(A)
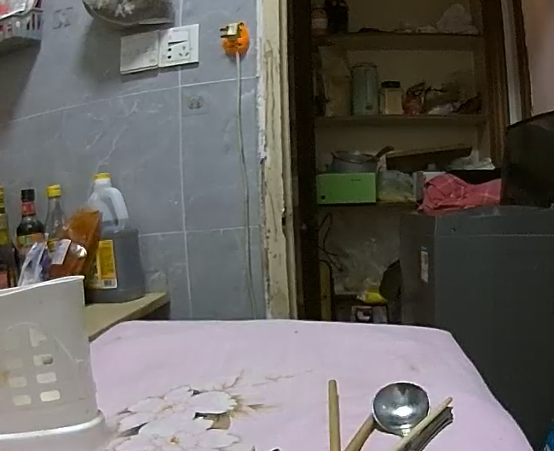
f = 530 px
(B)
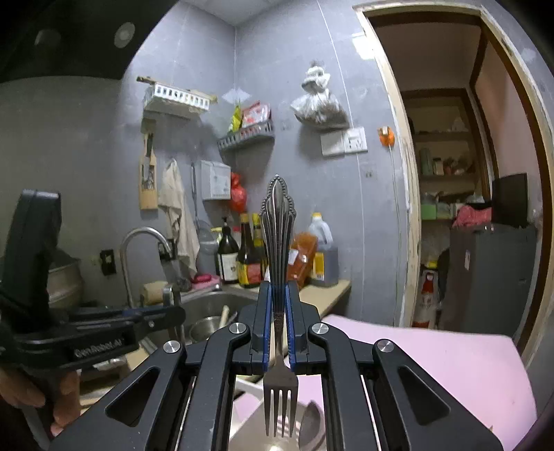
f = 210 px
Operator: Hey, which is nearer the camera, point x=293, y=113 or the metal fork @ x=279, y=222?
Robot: The metal fork @ x=279, y=222
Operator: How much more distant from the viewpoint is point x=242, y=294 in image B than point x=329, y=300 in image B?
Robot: 11.0 cm
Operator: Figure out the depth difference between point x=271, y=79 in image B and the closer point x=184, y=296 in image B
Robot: 14.5 cm
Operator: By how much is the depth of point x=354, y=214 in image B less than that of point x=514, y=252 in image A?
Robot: 57.9 cm
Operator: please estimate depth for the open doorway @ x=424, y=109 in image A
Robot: 217.3 cm
